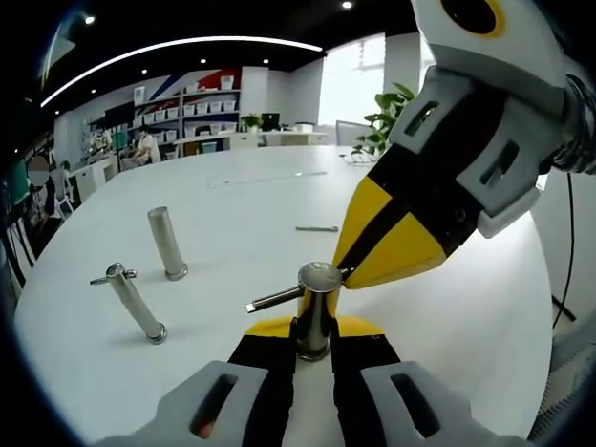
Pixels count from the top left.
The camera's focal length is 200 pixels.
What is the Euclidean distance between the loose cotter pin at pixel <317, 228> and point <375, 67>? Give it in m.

Measured in 3D, the distance from the loose cotter pin at pixel <317, 228> to point <375, 67> is 3.663 m.

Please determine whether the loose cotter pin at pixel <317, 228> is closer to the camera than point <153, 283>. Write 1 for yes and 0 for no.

0

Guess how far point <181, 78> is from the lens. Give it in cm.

Seen from the camera, point <181, 78> lies at a depth of 361.1 cm.

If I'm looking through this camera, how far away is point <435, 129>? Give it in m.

In this image, the depth of point <435, 129> is roughly 0.070 m.

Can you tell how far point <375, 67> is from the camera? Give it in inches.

Seen from the camera, point <375, 67> lies at a depth of 96.9 in.

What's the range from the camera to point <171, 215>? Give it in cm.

Relative to the camera, point <171, 215> sits at a depth of 27.8 cm.

